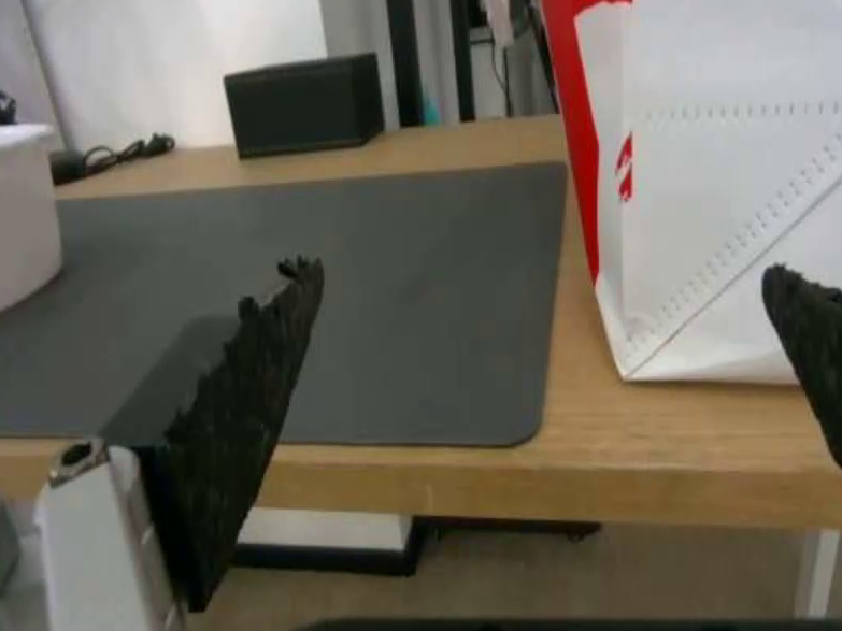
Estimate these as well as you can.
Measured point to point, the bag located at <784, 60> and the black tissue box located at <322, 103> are 0.699m apart.
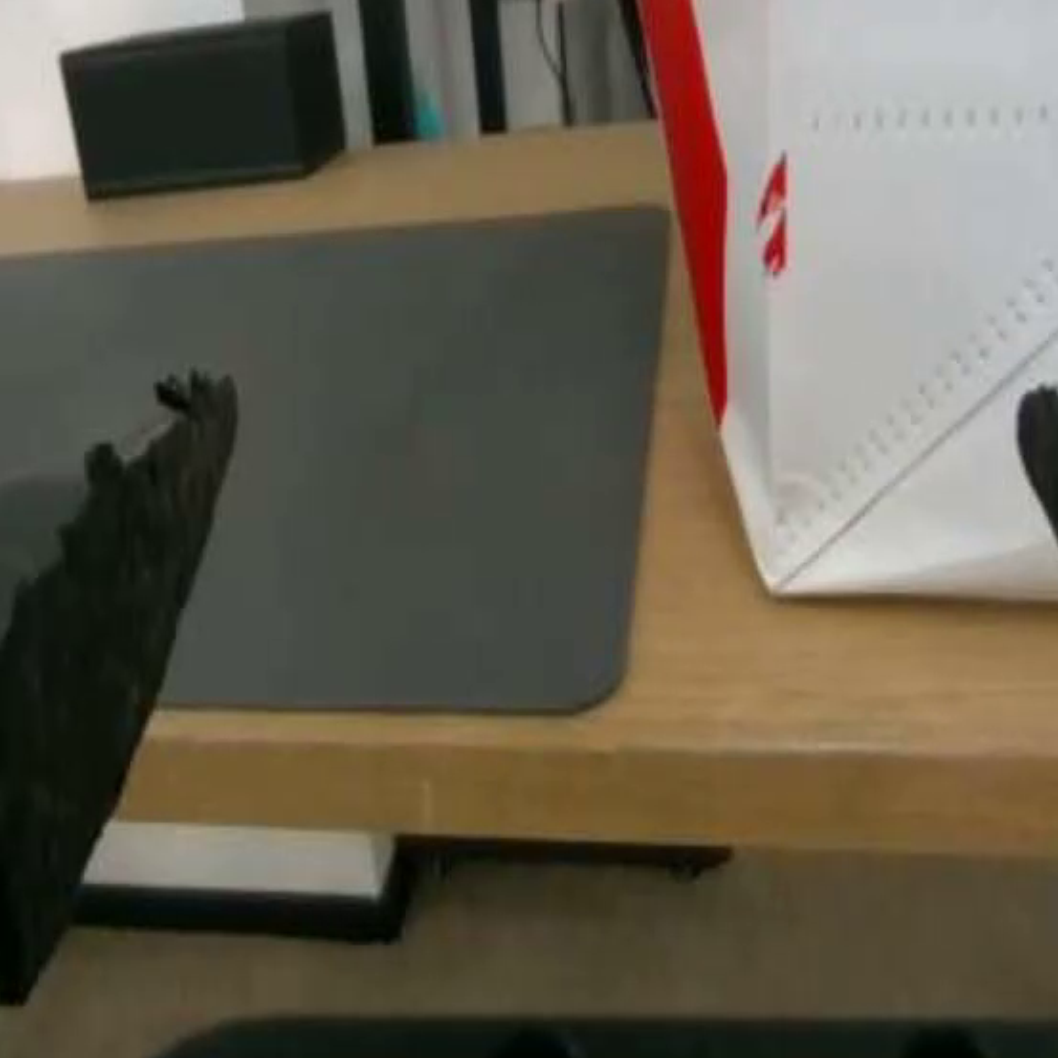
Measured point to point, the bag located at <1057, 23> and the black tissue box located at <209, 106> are 0.713m apart.
